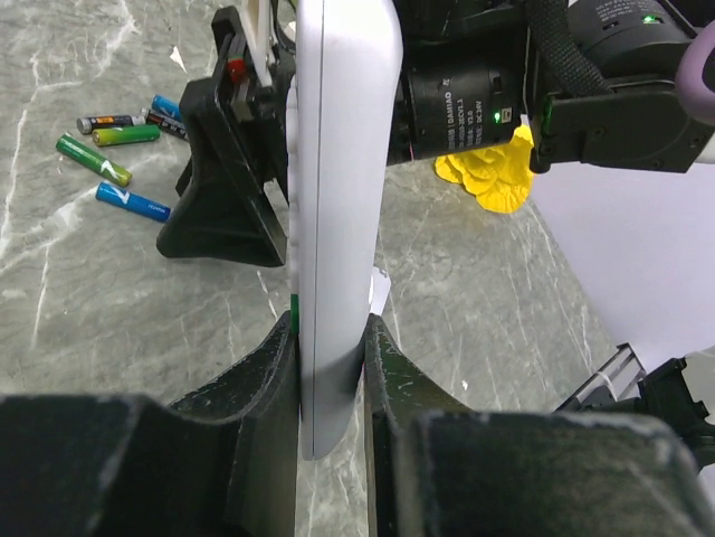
The 3D distance between the spot at pixel (111, 331) and the spot at pixel (368, 331) comes to 18 centimetres.
Of the spot at pixel (491, 224) and the spot at pixel (111, 331), the lower depth value goes to the spot at pixel (111, 331).
From the look of it, the spot at pixel (203, 354) is 27 centimetres from the camera.
Between the spot at pixel (491, 224) and the spot at pixel (203, 354), the distance is 46 centimetres.
